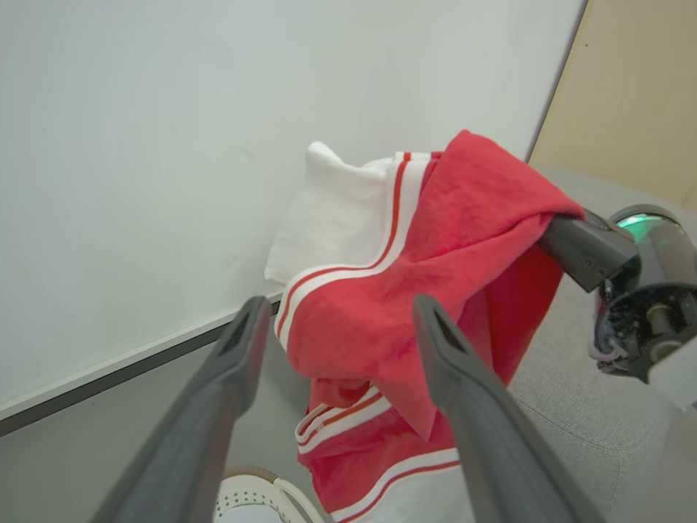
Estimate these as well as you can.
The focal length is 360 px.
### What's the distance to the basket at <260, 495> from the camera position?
471 mm

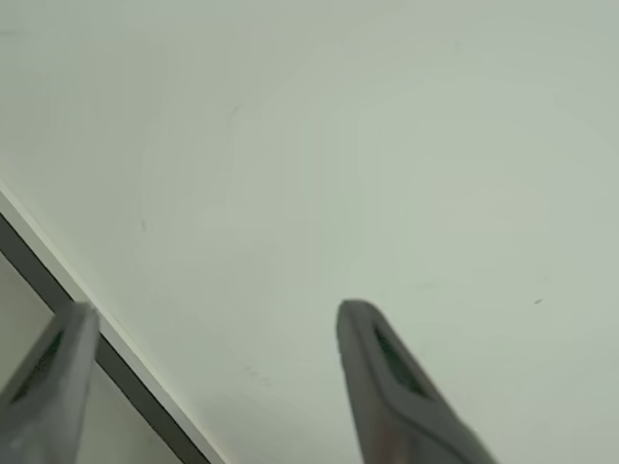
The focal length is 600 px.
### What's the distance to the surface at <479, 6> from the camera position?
648 mm

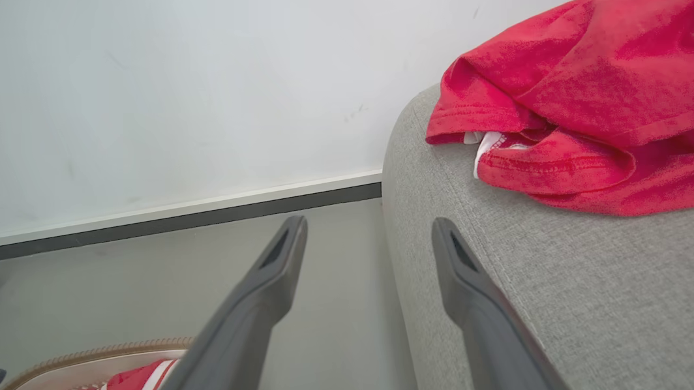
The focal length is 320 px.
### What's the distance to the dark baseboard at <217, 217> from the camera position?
727 mm

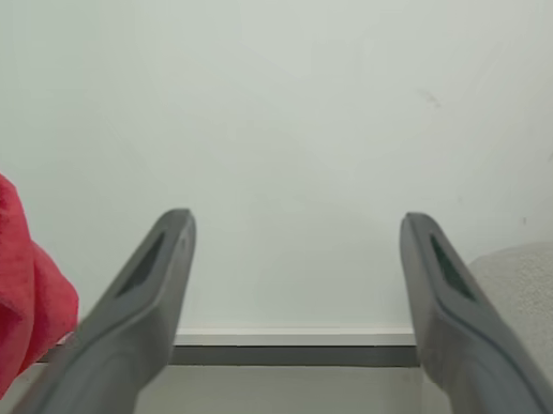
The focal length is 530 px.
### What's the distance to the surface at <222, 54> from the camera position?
699 mm

